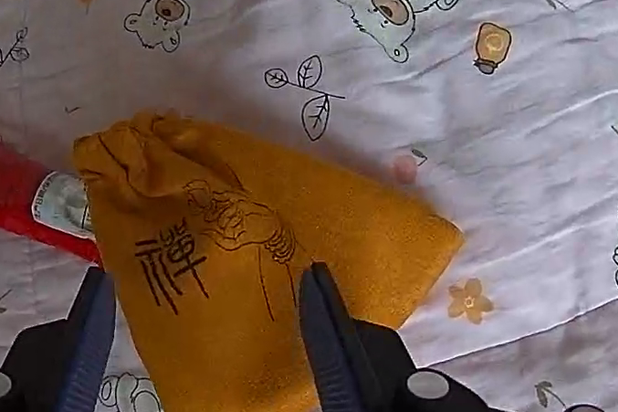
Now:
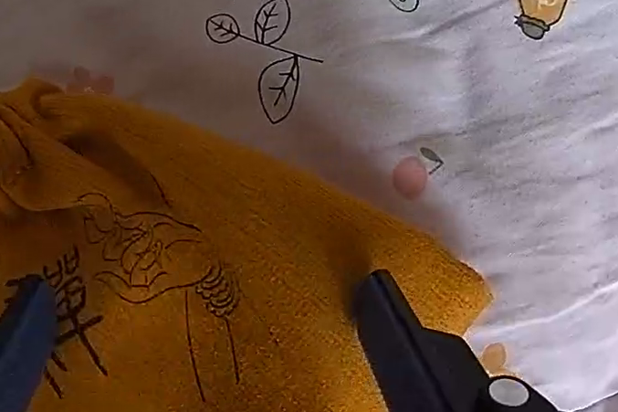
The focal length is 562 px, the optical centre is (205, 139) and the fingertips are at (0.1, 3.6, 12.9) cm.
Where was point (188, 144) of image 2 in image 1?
[257, 152]
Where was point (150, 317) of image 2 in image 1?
[236, 260]
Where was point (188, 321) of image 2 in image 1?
[260, 265]
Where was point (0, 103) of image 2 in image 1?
[125, 126]
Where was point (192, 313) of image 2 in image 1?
[263, 261]
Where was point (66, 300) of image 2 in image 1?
[179, 249]
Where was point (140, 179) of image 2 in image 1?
[225, 173]
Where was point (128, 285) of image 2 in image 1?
[222, 237]
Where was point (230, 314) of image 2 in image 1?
[289, 260]
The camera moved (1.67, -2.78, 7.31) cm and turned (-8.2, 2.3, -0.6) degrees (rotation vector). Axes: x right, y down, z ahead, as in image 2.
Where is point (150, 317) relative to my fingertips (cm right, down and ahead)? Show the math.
Same point in image 1: (236, 260)
Lens distortion: small
Corrected for the turn = (236, 260) rotated by (8.2, -2.3, 0.6) degrees = (212, 178)
Parallax in y = 178 - 317 = -139 px
Pixels from centre = 178 - 139 = 39 px
Depth = (focal length × move down - pixels from centre × move ahead) / parallax = (562 × (-2.78) - 39 × 7.31) / (-139) = (-1562.36 - 285.09) / (-139) = -1847.45 / (-139) = 13.3 cm
Right of the camera = (x - centre x) × depth / focal length = (150 - 205) × 13.3 / 562 = -1.3 cm
Down from the camera = (y - centre y) × depth / focal length = (317 - 139) × 13.3 / 562 = 4.2 cm
From the fingertips = (right, down, depth) - fingertips = (-1.3, 4.2, 13.3) - (0.1, 3.6, 12.9) = (-1.4, 0.6, 0.4) cm
If I closed now, would that point be between the fingertips? yes
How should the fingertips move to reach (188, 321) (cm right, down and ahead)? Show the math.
Same point in image 1: (260, 265)
Lens distortion: small
Corrected for the turn = (260, 265) rotated by (8.2, -2.3, 0.6) degrees = (235, 183)
Parallax in y = 183 - 321 = -138 px
Pixels from centre = 183 - 139 = 44 px
Depth = (focal length × move down - pixels from centre × move ahead) / parallax = (562 × (-2.78) - 44 × 7.31) / (-138) = (-1562.36 - 321.64) / (-138) = -1884 / (-138) = 13.7 cm
Right of the camera ≈ -0.4 cm
Down from the camera ≈ 4.6 cm
From the fingertips = (right, down, depth) - fingertips = (-0.4, 4.6, 13.7) - (0.1, 3.6, 12.9) = (-0.5, 1.0, 0.8) cm
If I closed now, would that point be between the fingertips? maybe
